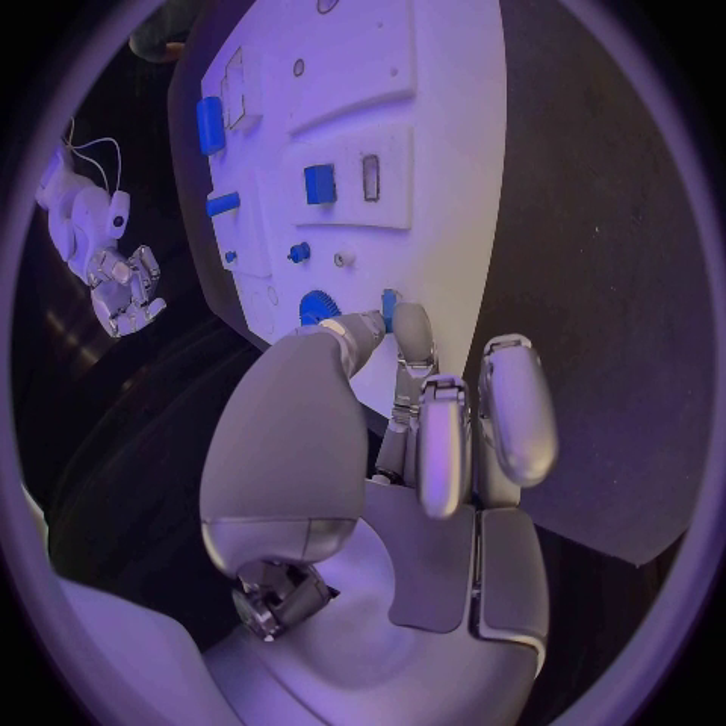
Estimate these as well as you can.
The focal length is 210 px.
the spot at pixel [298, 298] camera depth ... 22 cm
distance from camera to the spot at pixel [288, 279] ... 21 cm
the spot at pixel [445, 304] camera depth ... 13 cm
